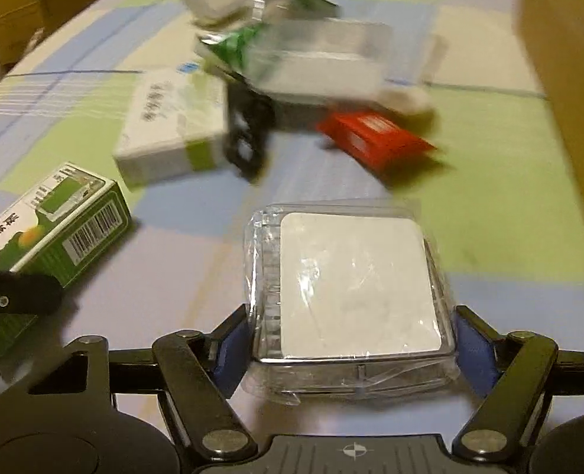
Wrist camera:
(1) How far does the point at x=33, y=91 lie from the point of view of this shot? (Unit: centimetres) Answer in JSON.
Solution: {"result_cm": 39.8}
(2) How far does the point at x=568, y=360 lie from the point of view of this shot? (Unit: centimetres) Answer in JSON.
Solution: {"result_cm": 8.0}
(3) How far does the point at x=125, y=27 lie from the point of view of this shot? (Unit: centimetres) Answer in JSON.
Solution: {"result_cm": 46.6}
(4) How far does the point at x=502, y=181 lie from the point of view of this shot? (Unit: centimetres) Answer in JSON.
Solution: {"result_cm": 22.8}
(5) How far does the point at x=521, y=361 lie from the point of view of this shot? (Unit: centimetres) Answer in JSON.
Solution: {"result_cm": 7.9}
